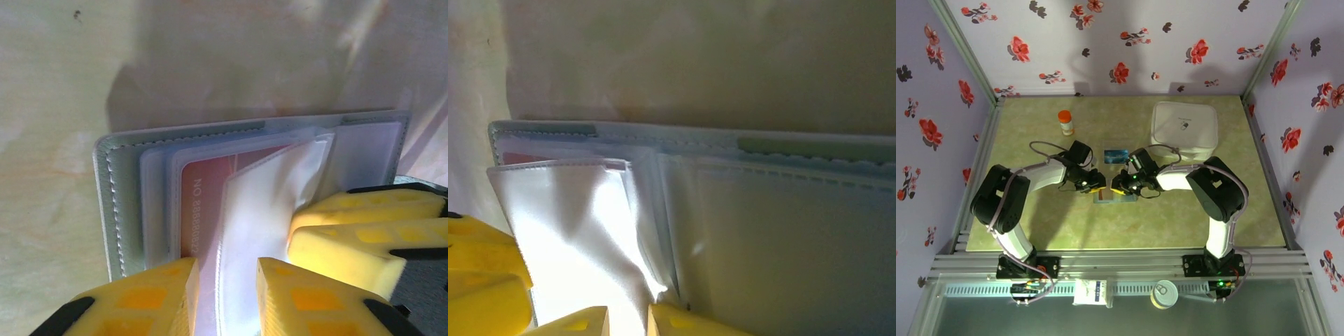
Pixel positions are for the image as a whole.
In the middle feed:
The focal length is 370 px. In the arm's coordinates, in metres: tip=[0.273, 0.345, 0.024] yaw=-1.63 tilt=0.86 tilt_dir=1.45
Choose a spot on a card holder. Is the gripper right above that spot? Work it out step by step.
Card holder: pixel (790, 244)
Spot straight below the gripper: (639, 315)
Gap right in the image ≈ 0.032 m
Gap up in the image ≈ 0.034 m
Image right, in the arm's axes = (cos(yaw), sin(yaw)) = (cos(-1.63), sin(-1.63)) = (-0.059, -0.998)
Image up, in the arm's axes = (-sin(yaw), cos(yaw)) = (0.998, -0.059)
Move = gap right × image right + gap up × image up = 0.032 × (-0.059, -0.998) + 0.034 × (0.998, -0.059) = (0.032, -0.034) m
Goal = tip + move = (0.273, 0.345) + (0.032, -0.034) = (0.305, 0.311) m
Distance to move = √(0.032² + (-0.034)²) = 0.047 m
Lined up (within 0.02 m)? 0.047 ≥ 0.02, so no
